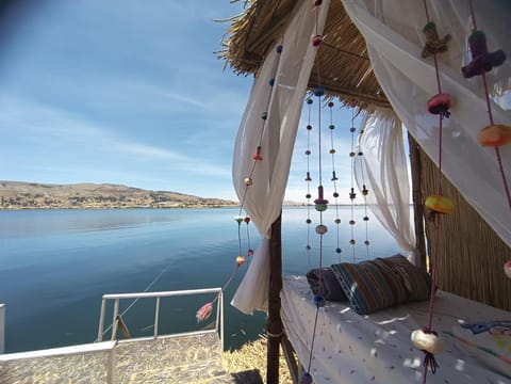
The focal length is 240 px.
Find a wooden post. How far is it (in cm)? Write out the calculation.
Pixel: (417, 202)
Edge pixels: (409, 132), (422, 268)
Size in pixels = √((422 − 409)² + (268 − 132)²) = 137 px
Actual size ≈ 88.6 cm
Depth = focal length × actual size / size in pixels = 240 × 88.6 / 137 = 155.2 cm
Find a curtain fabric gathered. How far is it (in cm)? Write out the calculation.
Pixel: (385, 175)
Edge pixels: (374, 111), (412, 258)
Size in pixels = √((412 − 374)² + (258 − 111)²) = 152 px
Actual size ≈ 102.0 cm
Depth = focal length × actual size / size in pixels = 240 × 102.0 / 152 = 161.1 cm
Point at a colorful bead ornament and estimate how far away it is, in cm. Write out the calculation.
Pixel: (334, 176)
Edge pixels: (330, 101), (339, 259)
Size in pixels = √((339 − 330)² + (259 − 101)²) = 158 px
Actual size ≈ 97.7 cm
Depth = focal length × actual size / size in pixels = 240 × 97.7 / 158 = 148.4 cm
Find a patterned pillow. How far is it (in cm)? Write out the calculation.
Pixel: (381, 283)
Edge pixels: (340, 283), (427, 283)
Size in pixels = 427 − 340 = 87 px
Actual size ≈ 39.1 cm
Depth = focal length × actual size / size in pixels = 240 × 39.1 / 87 = 107.9 cm
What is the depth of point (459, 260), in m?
1.356
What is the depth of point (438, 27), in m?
0.583
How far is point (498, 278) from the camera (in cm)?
119.8
